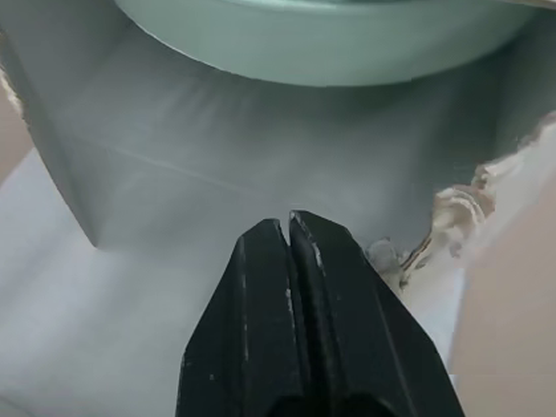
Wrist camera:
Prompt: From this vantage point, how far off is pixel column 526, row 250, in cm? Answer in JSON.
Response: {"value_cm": 15.4}

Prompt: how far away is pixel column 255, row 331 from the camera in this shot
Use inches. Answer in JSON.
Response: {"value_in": 2.5}

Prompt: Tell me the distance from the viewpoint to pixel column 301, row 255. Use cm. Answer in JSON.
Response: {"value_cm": 8.1}

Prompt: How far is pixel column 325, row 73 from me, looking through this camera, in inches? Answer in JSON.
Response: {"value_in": 4.5}

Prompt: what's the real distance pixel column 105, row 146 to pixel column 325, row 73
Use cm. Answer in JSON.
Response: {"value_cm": 9.0}

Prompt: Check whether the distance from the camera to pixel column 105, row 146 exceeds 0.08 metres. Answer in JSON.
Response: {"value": true}

